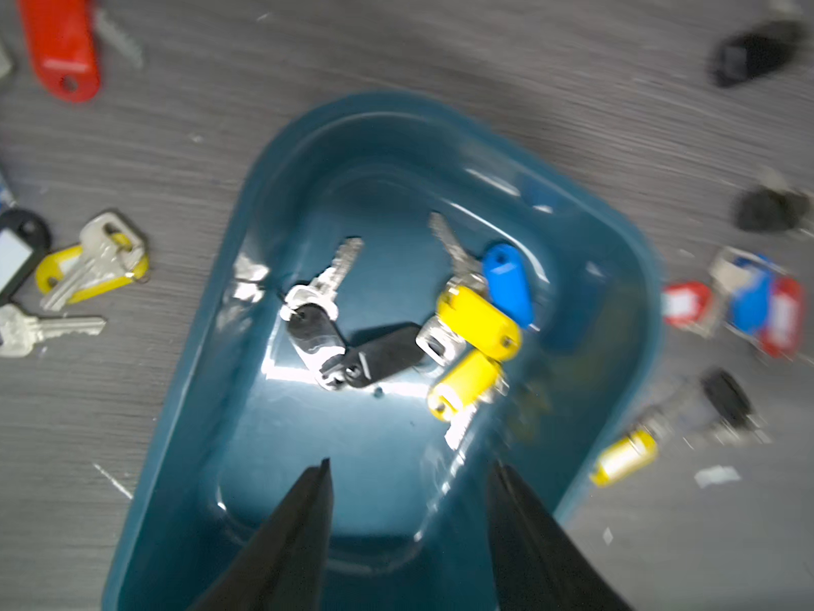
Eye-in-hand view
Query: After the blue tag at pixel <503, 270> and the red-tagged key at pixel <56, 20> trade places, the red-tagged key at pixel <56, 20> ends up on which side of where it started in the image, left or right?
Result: right
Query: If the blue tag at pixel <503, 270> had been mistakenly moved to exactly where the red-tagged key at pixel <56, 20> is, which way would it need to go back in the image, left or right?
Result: right
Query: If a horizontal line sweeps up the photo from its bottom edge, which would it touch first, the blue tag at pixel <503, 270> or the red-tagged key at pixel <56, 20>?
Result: the blue tag
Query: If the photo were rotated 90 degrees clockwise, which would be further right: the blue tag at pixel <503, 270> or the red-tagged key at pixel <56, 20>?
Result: the red-tagged key
